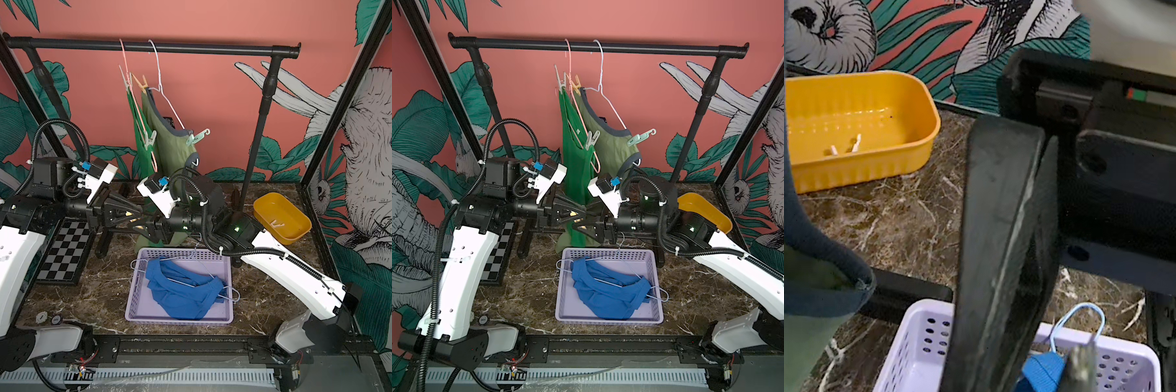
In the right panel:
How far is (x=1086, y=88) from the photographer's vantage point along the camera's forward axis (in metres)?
0.140

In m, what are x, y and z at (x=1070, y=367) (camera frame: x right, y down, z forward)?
(0.016, 0.026, 0.086)

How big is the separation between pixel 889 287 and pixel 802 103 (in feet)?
1.058

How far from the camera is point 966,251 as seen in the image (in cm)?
12.9

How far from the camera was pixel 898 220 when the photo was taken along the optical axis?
713mm

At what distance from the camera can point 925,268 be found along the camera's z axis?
0.668 metres

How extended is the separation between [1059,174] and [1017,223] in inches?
1.04

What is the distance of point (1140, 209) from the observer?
14.1cm

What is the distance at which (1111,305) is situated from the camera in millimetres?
649

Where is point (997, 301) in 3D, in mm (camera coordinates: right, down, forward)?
(6, 22, 125)

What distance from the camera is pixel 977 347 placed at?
0.408 feet

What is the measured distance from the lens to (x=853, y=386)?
575 mm

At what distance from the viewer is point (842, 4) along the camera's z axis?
2.869 ft

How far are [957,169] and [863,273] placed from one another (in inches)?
18.09

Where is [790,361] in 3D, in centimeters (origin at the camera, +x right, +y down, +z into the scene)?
(-9.3, 7.8, 32.0)
